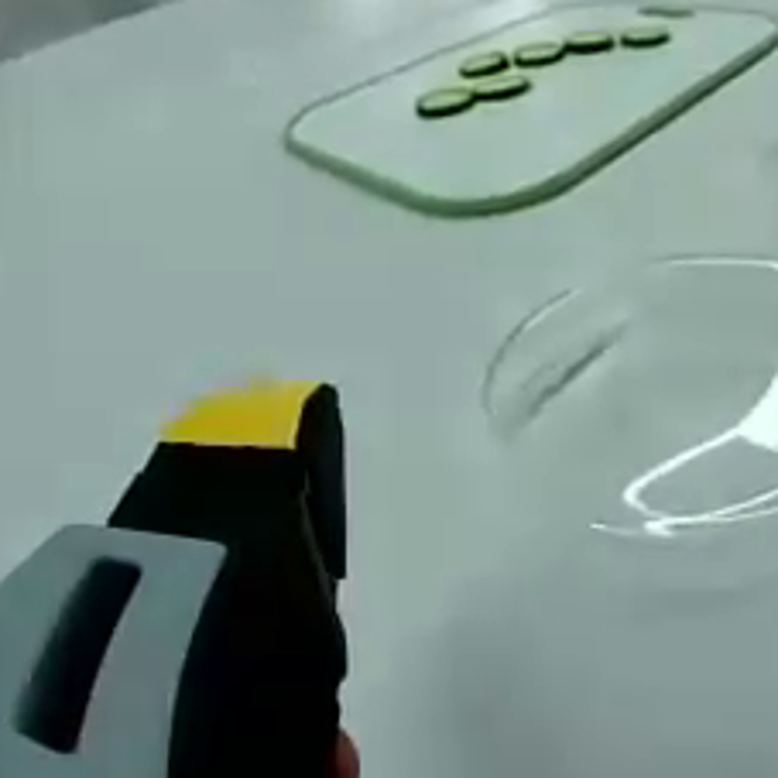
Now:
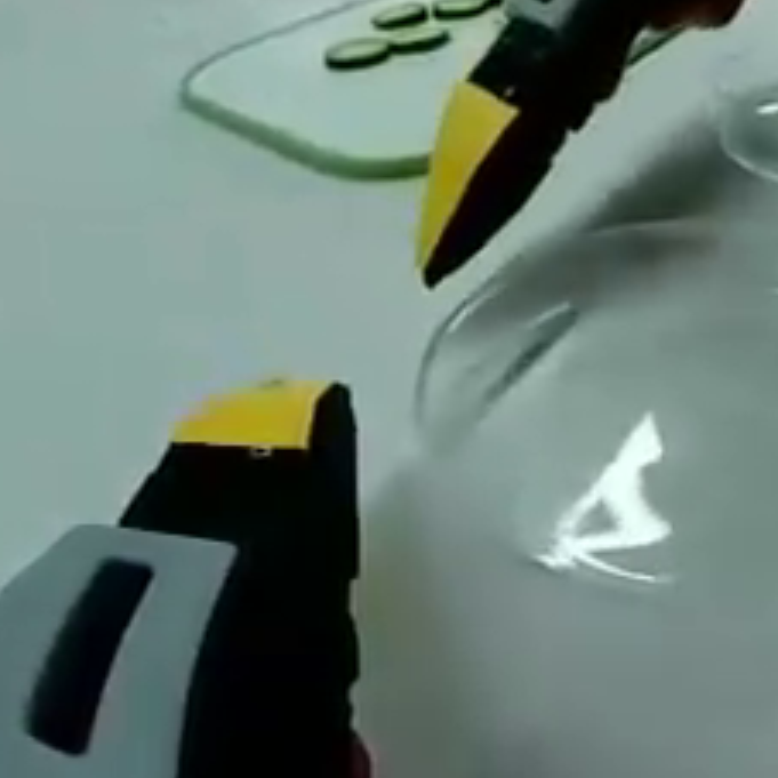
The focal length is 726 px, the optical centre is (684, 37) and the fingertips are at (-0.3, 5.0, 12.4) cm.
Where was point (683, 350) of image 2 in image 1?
[713, 368]
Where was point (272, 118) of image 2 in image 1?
[371, 162]
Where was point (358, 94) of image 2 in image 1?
[449, 138]
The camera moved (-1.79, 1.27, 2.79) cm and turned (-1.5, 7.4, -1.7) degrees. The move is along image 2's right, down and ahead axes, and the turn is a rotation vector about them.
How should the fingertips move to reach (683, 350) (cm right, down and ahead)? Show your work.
Match in image 1: (713, 368)
Lens distortion: large, but it mostly cancels out here
Without the rotation = (713, 368) rotated by (1.5, -7.4, 1.7) degrees = (610, 346)
Disparity in x = 610 - 683 = -73 px
Pixels from centre = 610 - 684 = -74 px
Depth = (focal length * move right - pixels from centre * move ahead) / disparity = (726 * (-1.79) - (-74) * 2.79) / (-73) = (-1299.54 - (-206.46)) / (-73) = -1093.08 / (-73) = 15.0 cm
Right of the camera ≈ 0.0 cm
Down from the camera ≈ 6.9 cm
Offset = (right, down, depth) - fingertips = (0.0, 6.9, 15.0) - (-0.3, 5.0, 12.4) = (0.3, 1.9, 2.6) cm
Between the fingers? no
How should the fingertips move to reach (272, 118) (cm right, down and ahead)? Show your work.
Match in image 1: (371, 162)
Lens distortion: too large to triangulate
Estimated depth ≈ 26.4 cm
Right of the camera ≈ -17.0 cm
Down from the camera ≈ 3.3 cm
Offset = (right, down, depth) - fingertips = (-17.0, 3.3, 26.4) - (-0.3, 5.0, 12.4) = (-16.7, -1.7, 14.0) cm
Between the fingers? no
